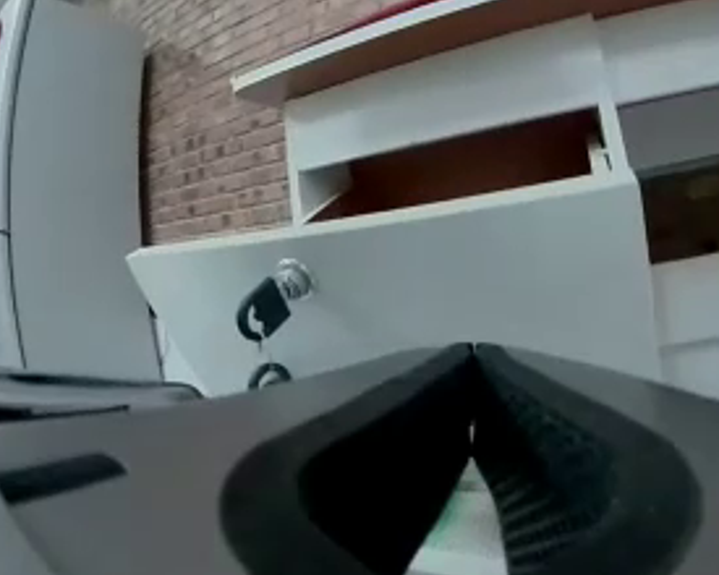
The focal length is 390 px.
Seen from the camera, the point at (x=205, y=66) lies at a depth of 1.32 m.
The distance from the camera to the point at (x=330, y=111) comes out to 0.37 m.
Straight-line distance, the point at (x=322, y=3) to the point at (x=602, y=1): 1.07 m.
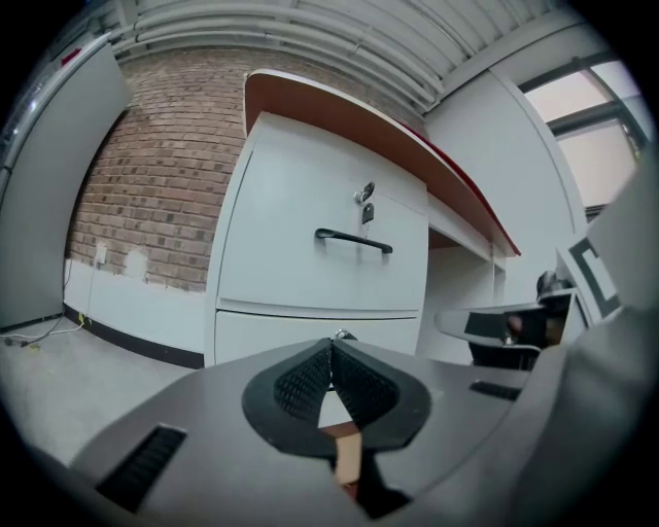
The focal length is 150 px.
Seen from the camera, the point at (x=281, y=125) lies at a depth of 0.17 m.
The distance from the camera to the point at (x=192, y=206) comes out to 0.57 m.
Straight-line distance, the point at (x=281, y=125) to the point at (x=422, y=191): 0.27 m.
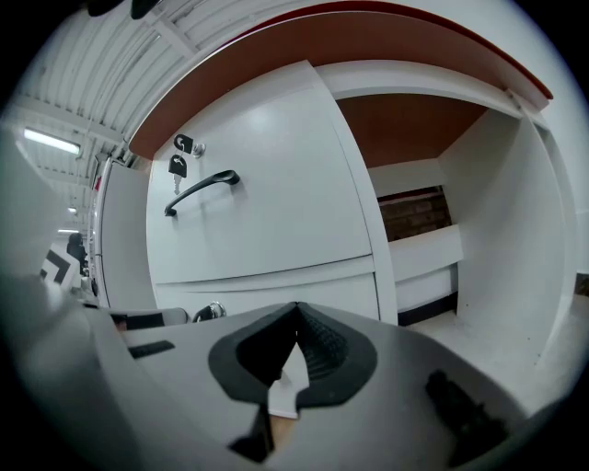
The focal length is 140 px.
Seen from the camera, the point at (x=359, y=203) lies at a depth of 0.09 m.
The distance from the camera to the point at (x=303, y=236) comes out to 0.10 m.
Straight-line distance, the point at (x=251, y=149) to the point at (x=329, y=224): 0.10 m.
